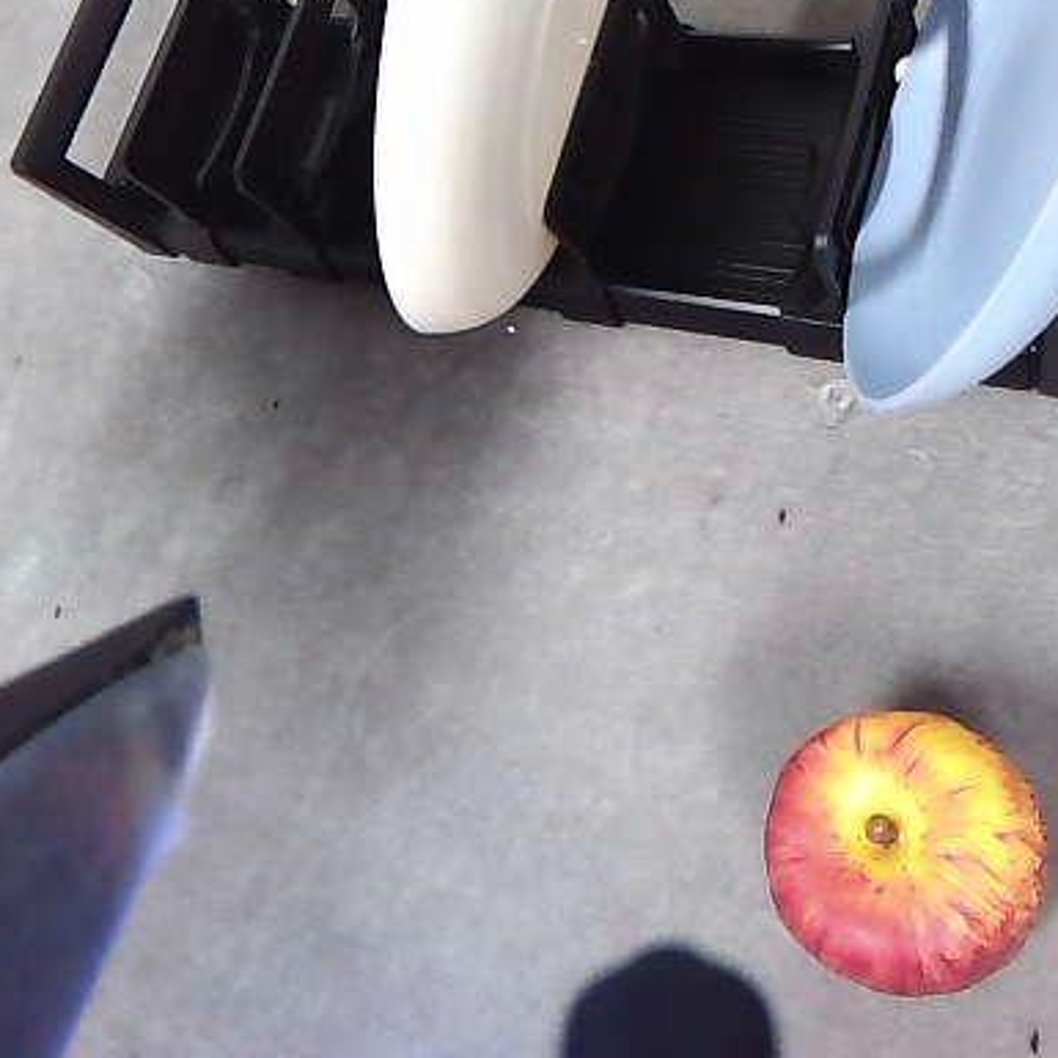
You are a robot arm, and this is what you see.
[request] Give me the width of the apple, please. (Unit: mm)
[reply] Somewhere near 69 mm.
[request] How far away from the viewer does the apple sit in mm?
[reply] Roughly 310 mm from the viewpoint.
